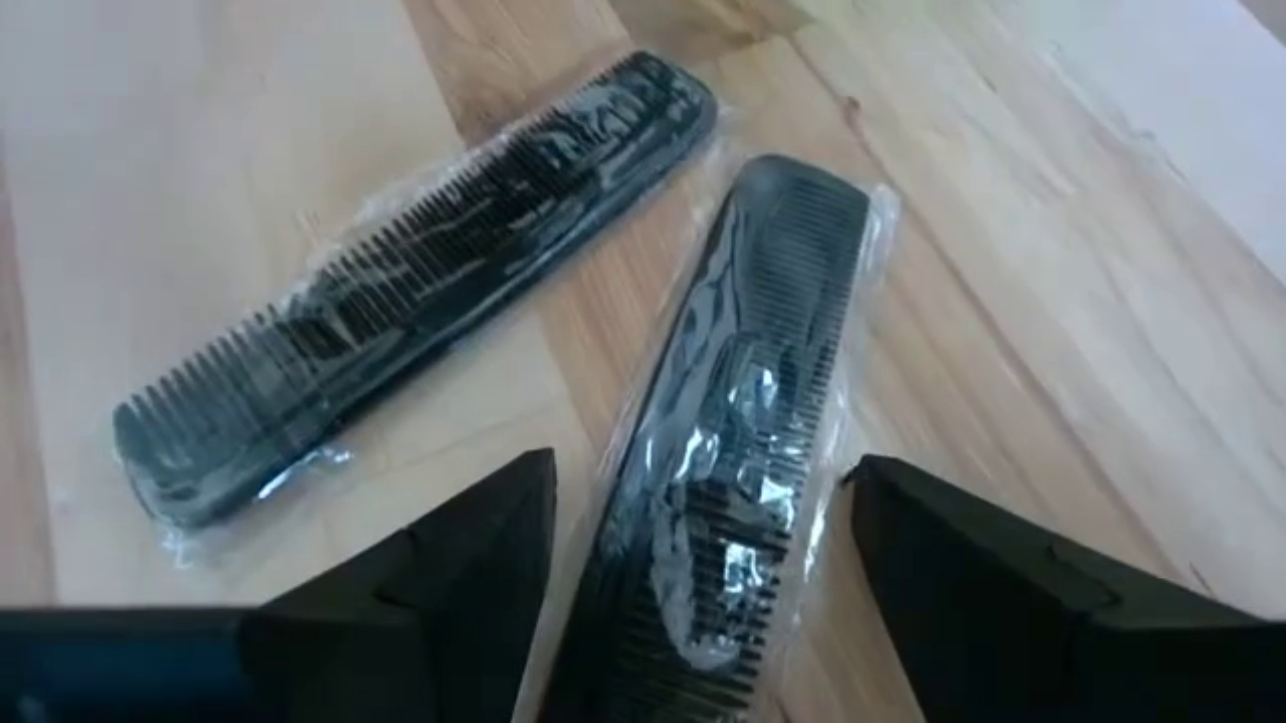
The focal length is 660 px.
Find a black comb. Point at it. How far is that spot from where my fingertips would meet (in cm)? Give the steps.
Where the fingertips would meet: at (707, 475), depth ≈ 10.9 cm
Black comb: at (274, 388), depth ≈ 9.0 cm
Forward = object depth - fingertip depth = 9.0 - 10.9 = -1.9 cm
Right of the fingertips ≈ -6.2 cm
Down from the fingertips ≈ -1.5 cm
Straight-line distance = sqrt(forward^2 + right^2 + down^2) = sqrt((-1.9)^2 + (-6.2)^2 + (-1.5)^2) = 6.7 cm
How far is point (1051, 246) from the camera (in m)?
0.100
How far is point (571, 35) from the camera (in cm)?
11.1
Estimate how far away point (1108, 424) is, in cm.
8.9
